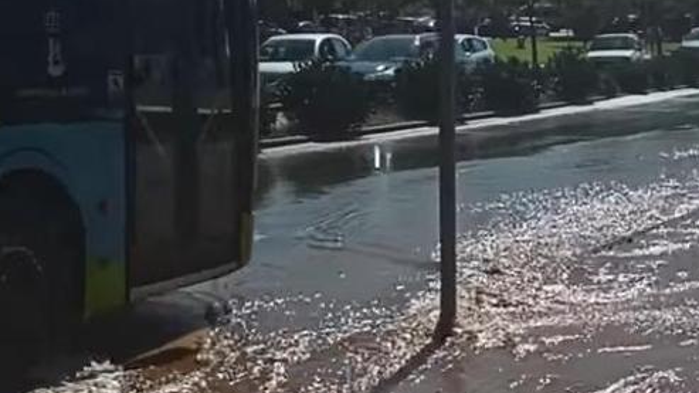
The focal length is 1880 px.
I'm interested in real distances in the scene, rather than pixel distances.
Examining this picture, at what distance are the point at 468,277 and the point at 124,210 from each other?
3.90m

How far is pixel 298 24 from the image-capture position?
65.4 meters

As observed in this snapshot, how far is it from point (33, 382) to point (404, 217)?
8418mm

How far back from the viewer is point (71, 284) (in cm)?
1067

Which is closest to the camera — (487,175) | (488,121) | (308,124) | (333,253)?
(333,253)

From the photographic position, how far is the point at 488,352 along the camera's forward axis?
1111 centimetres

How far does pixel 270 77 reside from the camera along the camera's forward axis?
110ft

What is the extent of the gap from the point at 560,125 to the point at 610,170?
32.4 ft

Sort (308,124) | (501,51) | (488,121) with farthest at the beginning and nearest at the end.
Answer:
(501,51) > (488,121) > (308,124)

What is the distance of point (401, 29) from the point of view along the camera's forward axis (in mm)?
71828

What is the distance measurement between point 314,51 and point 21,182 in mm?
28499

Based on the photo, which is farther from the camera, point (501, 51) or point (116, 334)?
point (501, 51)

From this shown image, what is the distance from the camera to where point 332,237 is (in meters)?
16.9

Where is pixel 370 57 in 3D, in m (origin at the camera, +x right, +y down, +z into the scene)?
(0.46, -2.97, 40.56)

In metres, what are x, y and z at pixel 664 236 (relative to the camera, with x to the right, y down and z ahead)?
(2.80, 0.35, 16.67)

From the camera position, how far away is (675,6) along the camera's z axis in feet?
250

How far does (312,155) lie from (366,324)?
1423 centimetres

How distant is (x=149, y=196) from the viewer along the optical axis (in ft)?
37.3

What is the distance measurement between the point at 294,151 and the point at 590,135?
6280 millimetres

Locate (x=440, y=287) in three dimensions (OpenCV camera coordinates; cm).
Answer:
(63, 63, 1306)

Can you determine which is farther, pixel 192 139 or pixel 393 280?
pixel 393 280

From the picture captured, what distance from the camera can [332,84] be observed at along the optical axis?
29.4 m

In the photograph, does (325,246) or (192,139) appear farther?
(325,246)
